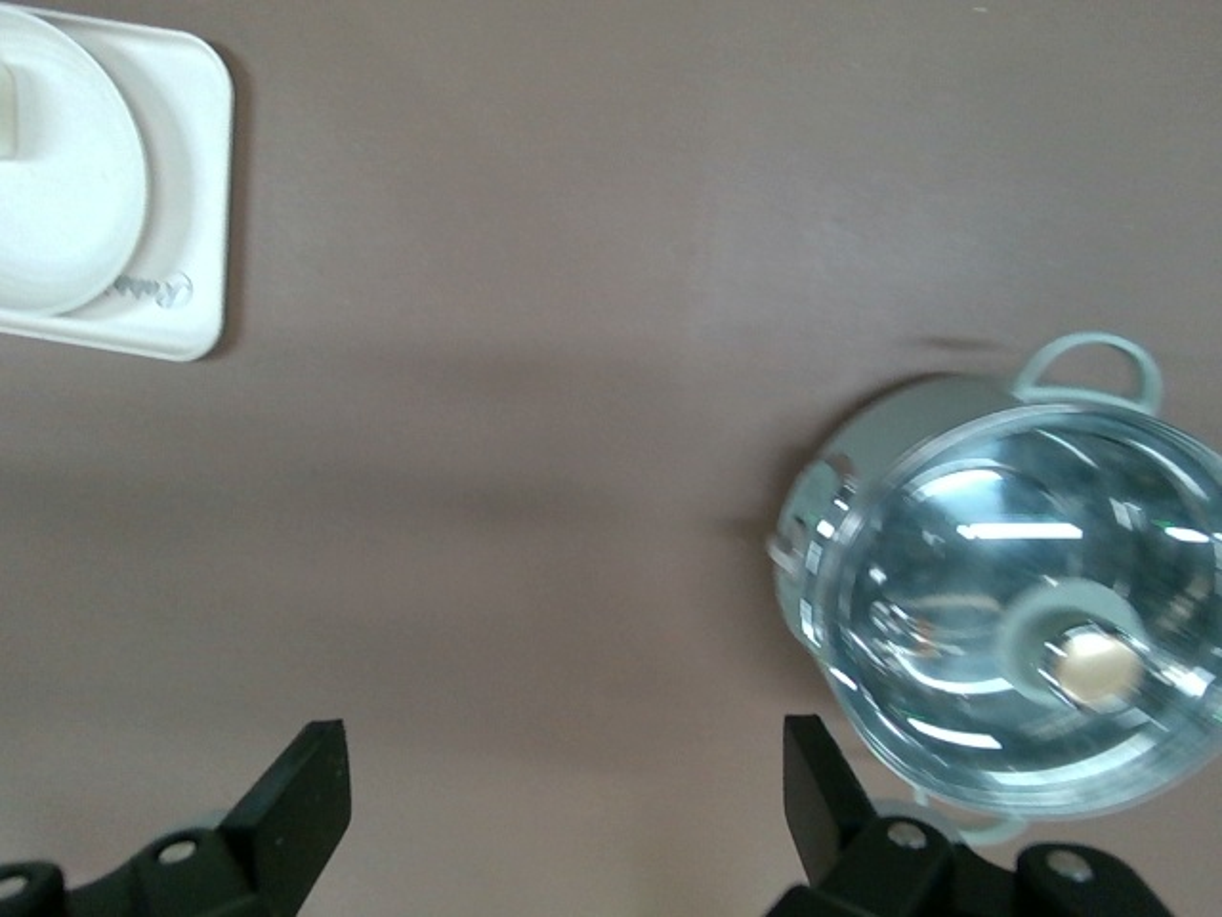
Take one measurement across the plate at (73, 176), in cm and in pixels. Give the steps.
Physical span ≈ 17.5 cm
Edge pixels: (74, 42), (74, 308)
Span in pixels = 308 - 42 = 266 px
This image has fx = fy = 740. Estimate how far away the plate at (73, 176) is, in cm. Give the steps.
Distance = focal length · physical span / span in pixels = 740 · 17.5 / 266 = 48.7 cm
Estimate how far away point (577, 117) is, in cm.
48.7
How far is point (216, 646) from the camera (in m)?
0.59
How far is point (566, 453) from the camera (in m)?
0.54
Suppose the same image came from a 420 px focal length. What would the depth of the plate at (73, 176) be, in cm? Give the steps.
Distance = focal length · physical span / span in pixels = 420 · 17.5 / 266 = 27.6 cm
